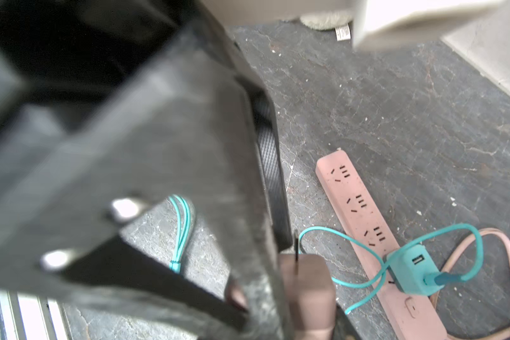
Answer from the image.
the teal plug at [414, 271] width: 4.4 cm.
